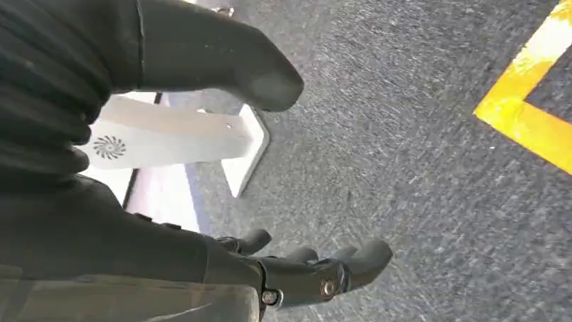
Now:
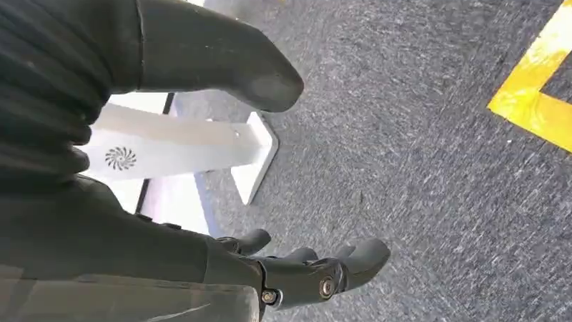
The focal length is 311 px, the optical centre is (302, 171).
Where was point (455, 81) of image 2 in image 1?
[444, 85]
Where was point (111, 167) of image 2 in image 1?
[100, 155]
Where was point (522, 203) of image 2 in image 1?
[501, 208]
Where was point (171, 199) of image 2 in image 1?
[161, 189]
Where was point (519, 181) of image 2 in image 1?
[499, 186]
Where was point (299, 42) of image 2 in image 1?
[294, 37]
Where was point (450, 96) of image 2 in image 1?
[439, 100]
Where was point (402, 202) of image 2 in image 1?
[387, 201]
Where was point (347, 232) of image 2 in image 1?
[333, 228]
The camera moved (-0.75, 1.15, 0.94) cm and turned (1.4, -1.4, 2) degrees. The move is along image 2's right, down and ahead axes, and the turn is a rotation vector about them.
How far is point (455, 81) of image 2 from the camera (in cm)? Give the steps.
Match in image 1: (444, 85)
Lens distortion: small
With the camera's turn undone = (444, 85) rotated by (-1.4, 1.4, -2) degrees = (449, 87)
Parallax in x = 449 - 455 = -6 px, too small to triangulate
Estimated depth ≈ 64.3 cm
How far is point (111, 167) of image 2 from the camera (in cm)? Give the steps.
Match in image 1: (100, 155)
Lens distortion: small
With the camera's turn undone = (100, 155) rotated by (-1.4, 1.4, -2) degrees = (110, 170)
Parallax in y = 170 - 167 = 3 px, too small to triangulate
Estimated depth ≈ 103.4 cm
